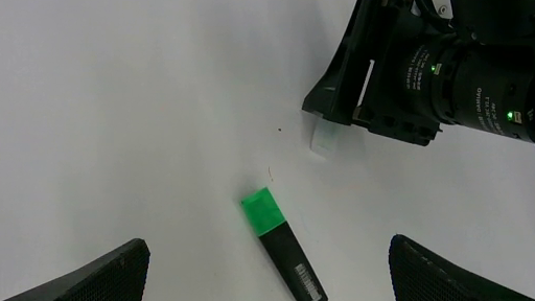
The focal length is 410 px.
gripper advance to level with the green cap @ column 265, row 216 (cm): 11
